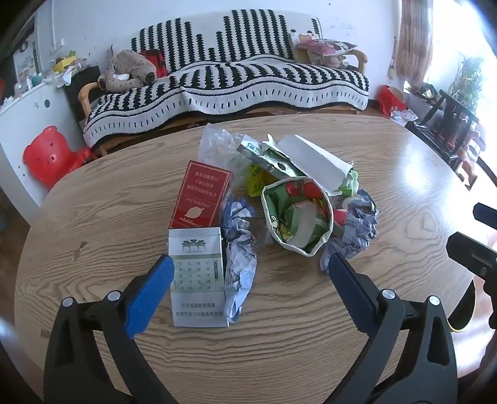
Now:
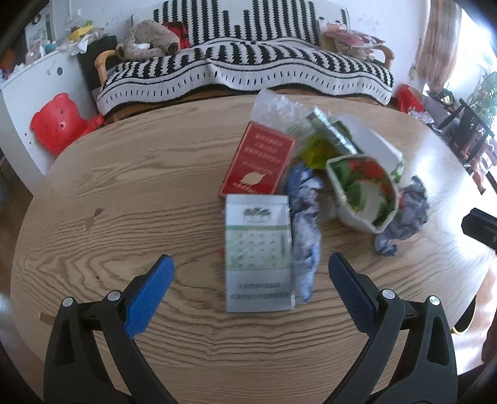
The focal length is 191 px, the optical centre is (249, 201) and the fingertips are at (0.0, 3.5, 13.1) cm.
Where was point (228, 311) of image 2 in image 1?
[176, 326]
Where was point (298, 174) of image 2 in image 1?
[230, 206]
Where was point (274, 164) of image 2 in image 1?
[212, 198]
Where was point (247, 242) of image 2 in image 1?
[186, 269]
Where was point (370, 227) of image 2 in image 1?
[300, 251]
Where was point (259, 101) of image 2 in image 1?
[204, 137]
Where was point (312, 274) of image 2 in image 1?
[241, 297]
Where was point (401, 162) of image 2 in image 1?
[349, 175]
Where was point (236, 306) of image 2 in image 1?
[181, 322]
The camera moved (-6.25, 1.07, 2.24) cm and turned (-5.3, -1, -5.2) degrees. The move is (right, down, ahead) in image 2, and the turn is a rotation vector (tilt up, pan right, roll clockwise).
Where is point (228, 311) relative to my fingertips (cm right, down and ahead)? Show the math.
In image 1: (176, 326)
Lens distortion: too large to triangulate
Estimated depth ≈ 13.8 cm
Right of the camera ≈ -1.8 cm
Down from the camera ≈ 9.0 cm
From the fingertips = (right, down, depth) - fingertips = (-1.8, 9.0, 13.8) - (0.0, 3.5, 13.1) = (-1.8, 5.5, 0.7) cm
Between the fingers? no
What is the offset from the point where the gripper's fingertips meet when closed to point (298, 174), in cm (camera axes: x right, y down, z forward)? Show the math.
In image 1: (230, 206)
Lens distortion: small
With the camera's turn undone = (230, 206) rotated by (5.3, 1, 5.2) degrees = (234, 187)
Disparity in x = 234 - 298 = -64 px
Pixels from centre = 234 - 249 = -15 px
Depth = (focal length · move right - pixels from centre · move ahead) / disparity = (191 · (-6.25) - (-15) · 2.24) / (-64) = (-1193.75 - (-33.6)) / (-64) = -1160.15 / (-64) = 18.1 cm
Right of the camera ≈ 4.8 cm
Down from the camera ≈ -2.7 cm
From the fingertips = (right, down, depth) - fingertips = (4.8, -2.7, 18.1) - (0.0, 3.5, 13.1) = (4.8, -6.2, 5.0) cm
Between the fingers? no
